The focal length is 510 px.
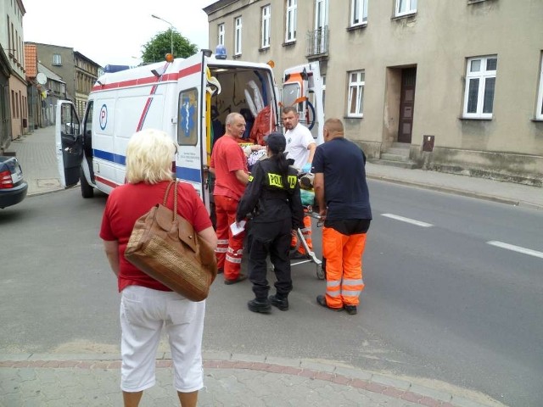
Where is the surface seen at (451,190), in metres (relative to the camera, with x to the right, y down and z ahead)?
(4.51, -0.33, 12.86)

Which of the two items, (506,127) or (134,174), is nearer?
(134,174)

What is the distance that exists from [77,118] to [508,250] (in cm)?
838

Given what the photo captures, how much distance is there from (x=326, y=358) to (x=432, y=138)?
46.2 feet

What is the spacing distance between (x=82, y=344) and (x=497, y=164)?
1322 centimetres

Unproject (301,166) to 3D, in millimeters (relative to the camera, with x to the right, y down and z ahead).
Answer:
(402, -492, 6852)

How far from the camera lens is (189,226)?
259cm

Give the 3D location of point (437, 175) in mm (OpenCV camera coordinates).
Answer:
(5030, -862, 15586)

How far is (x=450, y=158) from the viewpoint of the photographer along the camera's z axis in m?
16.0

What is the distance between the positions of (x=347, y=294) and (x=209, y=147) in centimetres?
270

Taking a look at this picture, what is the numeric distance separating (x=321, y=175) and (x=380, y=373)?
1.88 m

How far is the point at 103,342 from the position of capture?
404cm

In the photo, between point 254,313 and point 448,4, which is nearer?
point 254,313

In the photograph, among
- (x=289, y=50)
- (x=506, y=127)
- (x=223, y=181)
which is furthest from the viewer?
(x=289, y=50)

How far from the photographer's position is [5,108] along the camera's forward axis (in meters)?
25.0

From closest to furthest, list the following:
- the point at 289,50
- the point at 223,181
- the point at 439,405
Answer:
the point at 439,405 < the point at 223,181 < the point at 289,50

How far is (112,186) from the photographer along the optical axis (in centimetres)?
918

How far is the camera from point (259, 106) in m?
8.22

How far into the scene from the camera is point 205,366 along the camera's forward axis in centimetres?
362

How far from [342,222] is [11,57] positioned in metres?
26.9

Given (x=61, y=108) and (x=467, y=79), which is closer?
(x=61, y=108)

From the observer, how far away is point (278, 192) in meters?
4.75

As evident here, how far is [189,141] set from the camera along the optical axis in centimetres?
626
